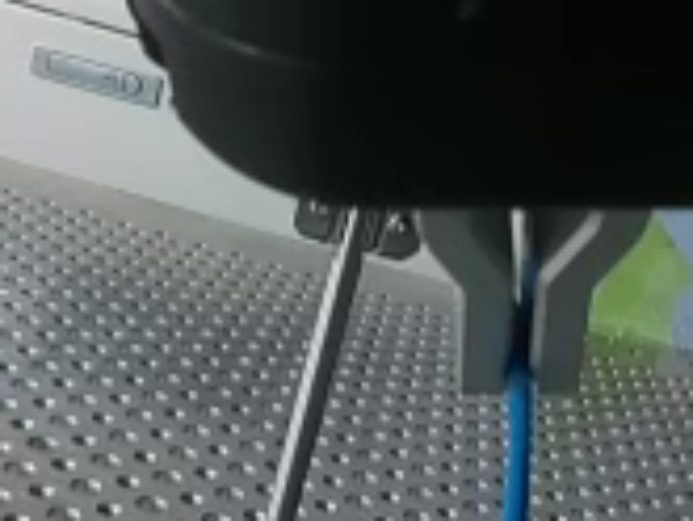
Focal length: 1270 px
depth order point column 338, row 514 vs point column 94, row 283 - farther - point column 94, row 283
depth reading for the post at column 304, row 409 - 12.7 in
the post at column 304, row 409 ↔ point column 174, row 182 distance - 35.3 in
